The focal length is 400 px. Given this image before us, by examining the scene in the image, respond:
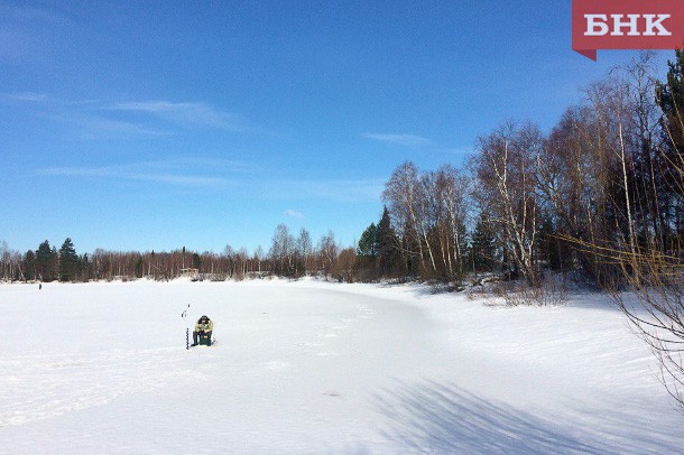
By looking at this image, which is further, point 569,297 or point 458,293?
point 458,293

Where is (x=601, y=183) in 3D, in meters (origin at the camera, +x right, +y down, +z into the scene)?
(12.05, -2.06, 18.75)

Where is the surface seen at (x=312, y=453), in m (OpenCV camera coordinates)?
(-0.39, 2.97, 5.32)

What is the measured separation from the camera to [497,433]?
596 centimetres

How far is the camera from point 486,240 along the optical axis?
3600cm

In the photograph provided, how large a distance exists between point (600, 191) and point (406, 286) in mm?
24775

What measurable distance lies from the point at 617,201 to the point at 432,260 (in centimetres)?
1823

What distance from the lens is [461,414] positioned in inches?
270

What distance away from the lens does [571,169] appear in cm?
2238

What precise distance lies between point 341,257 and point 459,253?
113ft

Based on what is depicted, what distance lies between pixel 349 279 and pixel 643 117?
45690 millimetres

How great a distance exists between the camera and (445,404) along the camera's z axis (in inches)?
292

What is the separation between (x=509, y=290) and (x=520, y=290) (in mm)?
2544

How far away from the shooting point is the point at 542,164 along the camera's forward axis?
25234 mm

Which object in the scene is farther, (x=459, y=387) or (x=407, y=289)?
(x=407, y=289)

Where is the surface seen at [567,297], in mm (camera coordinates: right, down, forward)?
(10499, 3257, 18766)

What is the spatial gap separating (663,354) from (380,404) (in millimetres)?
5816

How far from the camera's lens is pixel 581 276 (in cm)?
2138

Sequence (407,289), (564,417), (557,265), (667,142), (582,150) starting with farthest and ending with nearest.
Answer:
(407,289), (557,265), (582,150), (667,142), (564,417)

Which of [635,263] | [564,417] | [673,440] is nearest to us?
[635,263]

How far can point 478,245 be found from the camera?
39156mm

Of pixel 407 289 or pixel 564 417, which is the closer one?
pixel 564 417

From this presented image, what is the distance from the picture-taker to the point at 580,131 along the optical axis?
21.2m
